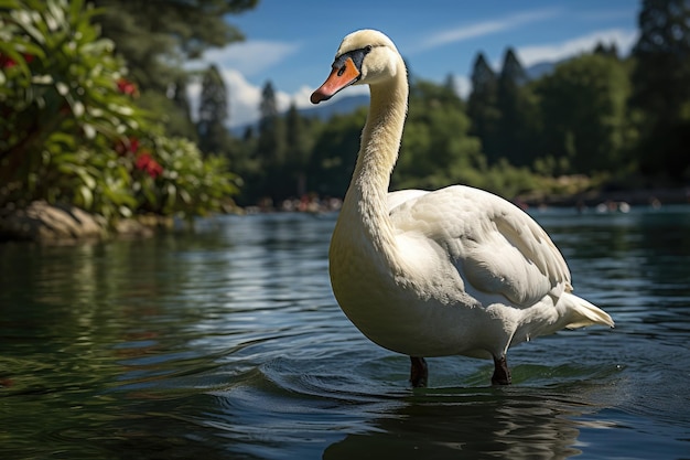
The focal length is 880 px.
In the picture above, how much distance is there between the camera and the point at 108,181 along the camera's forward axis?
712 inches

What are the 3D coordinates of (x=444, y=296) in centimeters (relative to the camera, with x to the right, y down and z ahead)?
(47, 31, 415)

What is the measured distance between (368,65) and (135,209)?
21485mm

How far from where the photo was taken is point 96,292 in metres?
9.15

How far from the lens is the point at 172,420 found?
149 inches

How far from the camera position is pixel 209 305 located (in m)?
8.27

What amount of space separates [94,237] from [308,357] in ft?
50.3

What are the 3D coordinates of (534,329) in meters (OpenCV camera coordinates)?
(1.08, 0.56, 5.00)

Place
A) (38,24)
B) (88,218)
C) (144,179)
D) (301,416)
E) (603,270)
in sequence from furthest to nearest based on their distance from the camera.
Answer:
1. (144,179)
2. (88,218)
3. (38,24)
4. (603,270)
5. (301,416)

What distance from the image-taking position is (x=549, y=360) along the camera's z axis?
18.3 feet

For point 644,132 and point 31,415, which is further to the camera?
point 644,132

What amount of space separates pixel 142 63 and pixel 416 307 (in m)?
27.8

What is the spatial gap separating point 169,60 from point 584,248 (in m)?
19.9

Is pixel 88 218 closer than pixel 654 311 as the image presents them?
No

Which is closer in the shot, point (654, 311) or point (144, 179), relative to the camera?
point (654, 311)

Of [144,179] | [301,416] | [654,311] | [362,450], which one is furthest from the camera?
[144,179]

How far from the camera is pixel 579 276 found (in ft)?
34.8

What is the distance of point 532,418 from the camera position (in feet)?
12.2

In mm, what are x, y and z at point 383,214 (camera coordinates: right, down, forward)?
(174, -71, 4016)

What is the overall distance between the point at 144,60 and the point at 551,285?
26782 mm

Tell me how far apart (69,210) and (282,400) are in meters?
16.1

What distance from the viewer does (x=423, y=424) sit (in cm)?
365

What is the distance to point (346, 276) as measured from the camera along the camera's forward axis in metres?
3.95
